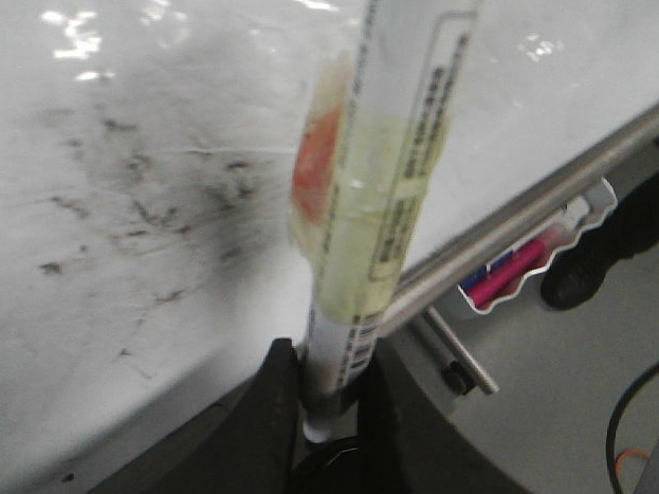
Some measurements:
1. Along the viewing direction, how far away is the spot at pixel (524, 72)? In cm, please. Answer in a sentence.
Judging by eye, the spot at pixel (524, 72) is 19.2 centimeters from the camera.
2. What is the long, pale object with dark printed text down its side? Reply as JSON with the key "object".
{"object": "marker"}
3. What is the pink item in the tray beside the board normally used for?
It looks like a marker, which is normally used for writing or drawing.
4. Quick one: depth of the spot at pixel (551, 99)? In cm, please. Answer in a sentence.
The estimated depth of the spot at pixel (551, 99) from the camera is 21.1 centimeters.
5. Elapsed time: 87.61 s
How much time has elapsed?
The elapsed time is 87.61 s.
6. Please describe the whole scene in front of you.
A pale marker-like object with printed text is held upright between dark gripper fingers in front of a white surface covered in dark smudges. The surface has a metallic edge, and beyond it there is a small white tray holding pink and blue items. A grey floor and a dark cable are visible at the lower right.
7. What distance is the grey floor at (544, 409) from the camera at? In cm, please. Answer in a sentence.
The distance from the camera to the grey floor at (544, 409) comes out to 119.9 centimeters.
